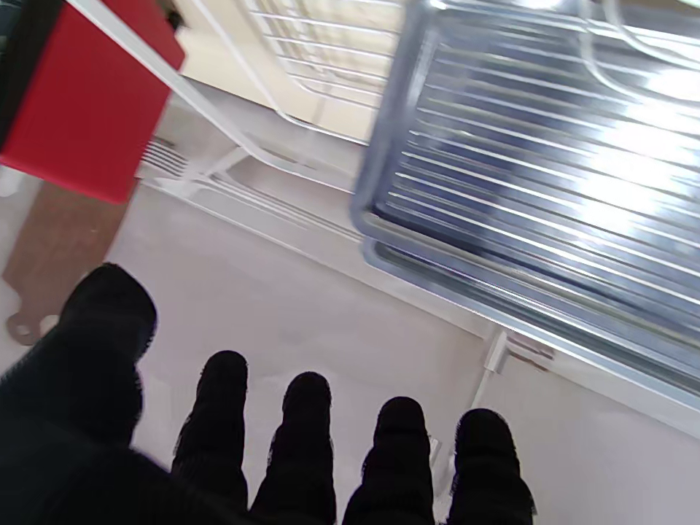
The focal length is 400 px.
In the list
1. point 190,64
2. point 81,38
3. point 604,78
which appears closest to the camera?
point 604,78

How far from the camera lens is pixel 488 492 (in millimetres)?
101

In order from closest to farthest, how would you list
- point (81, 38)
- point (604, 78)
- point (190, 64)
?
1. point (604, 78)
2. point (81, 38)
3. point (190, 64)

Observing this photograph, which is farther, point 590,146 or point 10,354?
point 10,354

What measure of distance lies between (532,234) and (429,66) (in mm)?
109

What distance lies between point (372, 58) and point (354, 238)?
0.240 metres

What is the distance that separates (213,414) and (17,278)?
61.3cm

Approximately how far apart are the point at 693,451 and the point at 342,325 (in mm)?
431

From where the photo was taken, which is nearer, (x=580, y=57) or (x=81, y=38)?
(x=580, y=57)

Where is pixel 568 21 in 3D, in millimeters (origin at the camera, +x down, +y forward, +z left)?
(-108, 192, -97)

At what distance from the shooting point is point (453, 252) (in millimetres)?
254

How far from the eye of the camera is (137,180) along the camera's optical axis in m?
0.548

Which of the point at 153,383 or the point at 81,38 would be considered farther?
the point at 153,383

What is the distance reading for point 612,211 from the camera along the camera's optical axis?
21.4 centimetres

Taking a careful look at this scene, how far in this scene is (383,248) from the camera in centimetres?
27.3

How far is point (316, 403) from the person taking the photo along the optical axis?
0.396ft

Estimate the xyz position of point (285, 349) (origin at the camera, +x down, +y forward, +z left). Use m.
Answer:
(0.117, 0.527, 0.088)

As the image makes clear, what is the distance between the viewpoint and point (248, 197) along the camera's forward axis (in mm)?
529

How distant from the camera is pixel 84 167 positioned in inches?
12.08

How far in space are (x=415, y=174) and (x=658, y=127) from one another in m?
0.113

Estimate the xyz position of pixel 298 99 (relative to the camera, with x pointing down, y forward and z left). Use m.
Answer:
(-0.187, 0.459, 0.060)

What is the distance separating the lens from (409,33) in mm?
218

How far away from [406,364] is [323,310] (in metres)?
0.127
